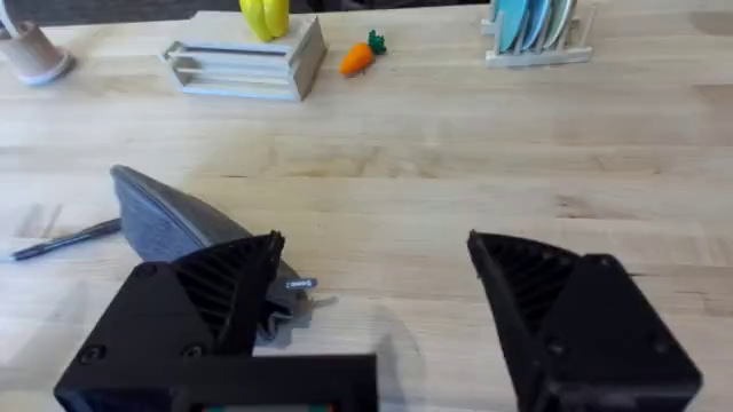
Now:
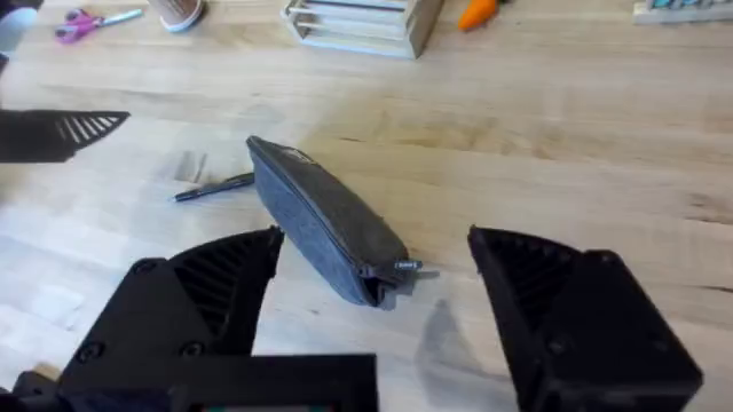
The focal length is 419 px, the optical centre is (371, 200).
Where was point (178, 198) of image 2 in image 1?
[18, 256]
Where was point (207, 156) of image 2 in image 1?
[63, 207]
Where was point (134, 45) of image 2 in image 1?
out of view
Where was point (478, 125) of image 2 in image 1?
[365, 154]
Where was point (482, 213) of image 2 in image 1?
[376, 233]
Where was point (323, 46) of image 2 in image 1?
[206, 93]
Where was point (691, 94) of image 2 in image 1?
[541, 118]
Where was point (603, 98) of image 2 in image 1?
[472, 125]
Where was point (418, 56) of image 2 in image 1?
[303, 98]
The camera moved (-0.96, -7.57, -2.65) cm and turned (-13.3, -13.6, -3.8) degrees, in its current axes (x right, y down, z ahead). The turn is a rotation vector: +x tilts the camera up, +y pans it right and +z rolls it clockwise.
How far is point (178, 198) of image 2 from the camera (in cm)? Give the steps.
In image 1: (18, 256)
Lens distortion: small
Without the rotation = (18, 256) rotated by (13.3, 13.6, 3.8) degrees = (162, 140)
Shift in y = 140 - 198 = -58 px
Pixels from centre = 140 - 200 = -60 px
Depth = (focal length * move down - pixels from centre * move ahead) / shift = (419 * (-7.57) - (-60) * (-2.65)) / (-58) = (-3171.83 - 159) / (-58) = -3330.83 / (-58) = 57.4 cm
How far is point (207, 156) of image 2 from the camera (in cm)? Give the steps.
In image 1: (63, 207)
Lens distortion: small
Without the rotation = (63, 207) rotated by (13.3, 13.6, 3.8) degrees = (193, 98)
Shift in y = 98 - 156 = -58 px
Pixels from centre = 98 - 200 = -102 px
Depth = (focal length * move down - pixels from centre * move ahead) / shift = (419 * (-7.57) - (-102) * (-2.65)) / (-58) = (-3171.83 - 270.3) / (-58) = -3442.13 / (-58) = 59.3 cm
